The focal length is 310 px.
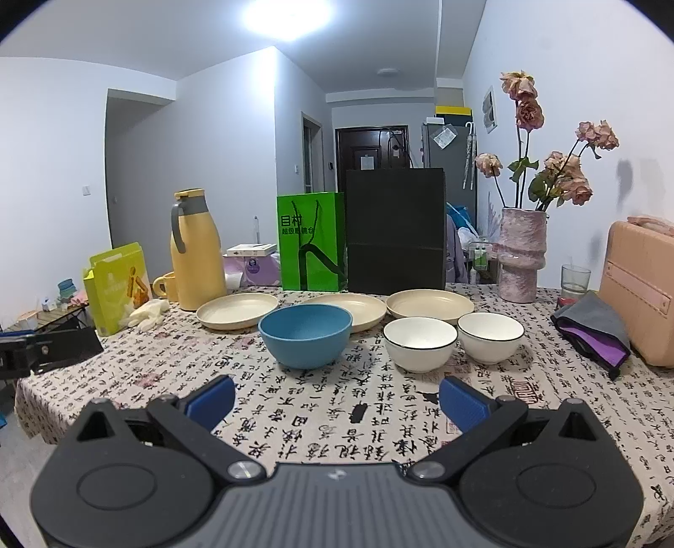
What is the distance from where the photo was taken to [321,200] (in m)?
0.835

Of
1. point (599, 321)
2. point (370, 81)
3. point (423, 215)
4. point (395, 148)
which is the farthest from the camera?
point (395, 148)

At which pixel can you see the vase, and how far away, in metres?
(522,253), 0.701 metres

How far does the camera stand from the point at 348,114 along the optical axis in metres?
4.711

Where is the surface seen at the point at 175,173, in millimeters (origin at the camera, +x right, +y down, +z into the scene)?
(-2028, -1623, 3273)

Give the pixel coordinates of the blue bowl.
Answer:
[305, 335]

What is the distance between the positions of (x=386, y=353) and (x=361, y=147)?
5.189m

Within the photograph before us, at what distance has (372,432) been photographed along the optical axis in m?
0.362

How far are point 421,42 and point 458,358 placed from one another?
364.7 centimetres

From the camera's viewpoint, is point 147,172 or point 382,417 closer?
point 382,417

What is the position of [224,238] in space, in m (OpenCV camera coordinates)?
(-1.311, -0.762, 3.392)

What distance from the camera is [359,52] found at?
2860 millimetres

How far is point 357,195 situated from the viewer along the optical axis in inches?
31.80

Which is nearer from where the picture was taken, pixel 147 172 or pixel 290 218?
pixel 290 218

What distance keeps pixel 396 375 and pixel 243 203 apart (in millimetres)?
3198

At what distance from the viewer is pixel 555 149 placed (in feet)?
3.443

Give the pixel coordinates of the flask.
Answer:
(196, 253)

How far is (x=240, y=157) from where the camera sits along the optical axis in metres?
3.042

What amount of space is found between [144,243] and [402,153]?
428.5cm

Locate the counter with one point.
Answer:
(562, 383)

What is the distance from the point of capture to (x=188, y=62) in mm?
2509
